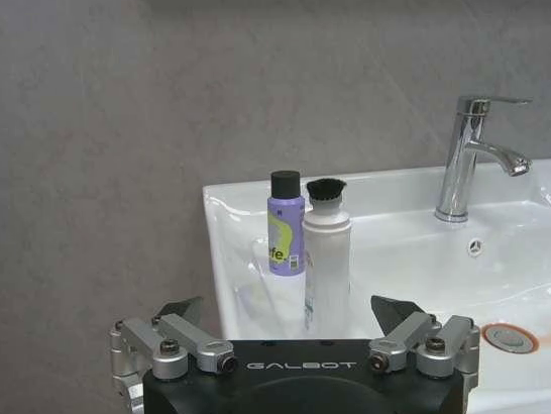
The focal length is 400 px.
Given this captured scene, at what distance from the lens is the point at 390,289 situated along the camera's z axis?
57.1 centimetres

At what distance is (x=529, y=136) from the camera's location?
0.72m

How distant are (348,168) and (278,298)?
29.6 centimetres

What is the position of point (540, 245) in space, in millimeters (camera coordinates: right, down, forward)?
(412, 61, 622)

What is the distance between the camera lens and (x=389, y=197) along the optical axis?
65.5 cm

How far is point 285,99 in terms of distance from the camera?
1.964 feet

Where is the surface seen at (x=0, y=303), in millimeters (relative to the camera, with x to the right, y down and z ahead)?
(-424, 149, 599)

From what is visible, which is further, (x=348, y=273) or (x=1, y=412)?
(x=1, y=412)

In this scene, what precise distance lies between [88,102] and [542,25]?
71.5cm

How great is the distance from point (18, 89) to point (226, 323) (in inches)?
17.11

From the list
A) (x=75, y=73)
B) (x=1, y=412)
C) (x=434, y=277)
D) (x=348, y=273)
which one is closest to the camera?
(x=348, y=273)

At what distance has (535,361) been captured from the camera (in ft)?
1.70

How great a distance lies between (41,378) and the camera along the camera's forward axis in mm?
657

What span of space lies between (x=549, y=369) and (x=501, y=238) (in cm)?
19.0

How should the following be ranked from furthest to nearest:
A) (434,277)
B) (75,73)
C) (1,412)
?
(1,412) → (434,277) → (75,73)

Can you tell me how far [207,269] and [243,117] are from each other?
253mm

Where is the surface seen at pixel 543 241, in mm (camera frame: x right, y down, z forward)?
(417, 54, 622)

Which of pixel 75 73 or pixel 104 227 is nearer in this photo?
pixel 75 73

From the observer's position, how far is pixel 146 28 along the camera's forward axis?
0.53m

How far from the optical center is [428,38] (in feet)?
2.03

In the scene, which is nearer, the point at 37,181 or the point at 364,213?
the point at 37,181

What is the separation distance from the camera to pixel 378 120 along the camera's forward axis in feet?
2.11

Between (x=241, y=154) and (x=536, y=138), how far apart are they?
1.755 ft
